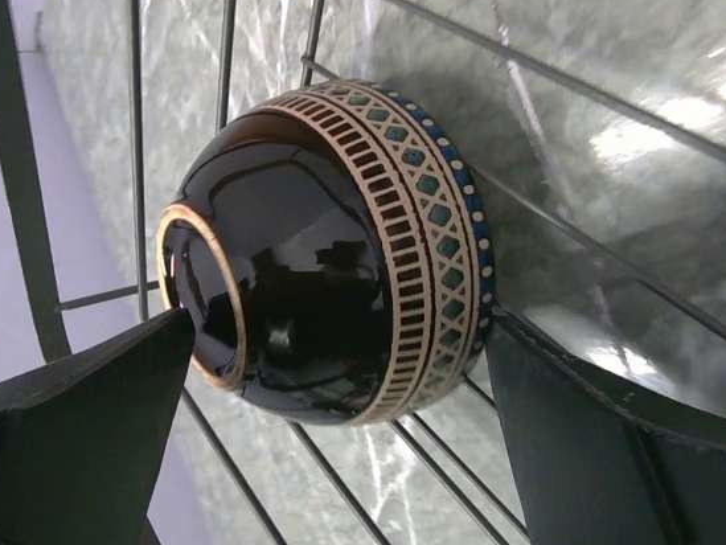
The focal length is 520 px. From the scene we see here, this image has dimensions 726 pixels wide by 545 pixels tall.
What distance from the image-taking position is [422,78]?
17.1cm

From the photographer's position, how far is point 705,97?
113 mm

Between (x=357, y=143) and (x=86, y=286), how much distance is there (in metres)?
0.555

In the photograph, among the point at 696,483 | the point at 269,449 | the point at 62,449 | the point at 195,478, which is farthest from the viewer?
the point at 195,478

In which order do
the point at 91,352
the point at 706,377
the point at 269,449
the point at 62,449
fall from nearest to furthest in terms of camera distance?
the point at 62,449, the point at 91,352, the point at 706,377, the point at 269,449

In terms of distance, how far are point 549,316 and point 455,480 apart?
9.2cm

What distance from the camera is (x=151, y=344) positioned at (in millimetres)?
121

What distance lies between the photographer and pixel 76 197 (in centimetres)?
59.0

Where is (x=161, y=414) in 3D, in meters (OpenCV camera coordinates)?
(-0.049, 0.035, 0.127)

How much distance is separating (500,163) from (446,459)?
0.125m

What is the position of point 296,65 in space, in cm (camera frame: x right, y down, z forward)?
(-2.9, -8.9, 22.1)

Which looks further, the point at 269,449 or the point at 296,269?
the point at 269,449

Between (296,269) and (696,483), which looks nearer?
(696,483)

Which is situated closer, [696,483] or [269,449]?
[696,483]

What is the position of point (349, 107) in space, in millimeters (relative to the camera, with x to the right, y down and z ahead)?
(-3, -41, 127)

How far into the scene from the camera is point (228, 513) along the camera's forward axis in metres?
0.478

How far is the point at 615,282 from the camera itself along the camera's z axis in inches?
5.52

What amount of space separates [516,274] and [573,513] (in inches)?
3.34

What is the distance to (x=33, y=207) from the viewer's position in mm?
166

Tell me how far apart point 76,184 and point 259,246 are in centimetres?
57.6

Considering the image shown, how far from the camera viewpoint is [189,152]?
0.329 meters

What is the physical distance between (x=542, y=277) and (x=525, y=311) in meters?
0.014

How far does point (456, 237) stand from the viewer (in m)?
0.122
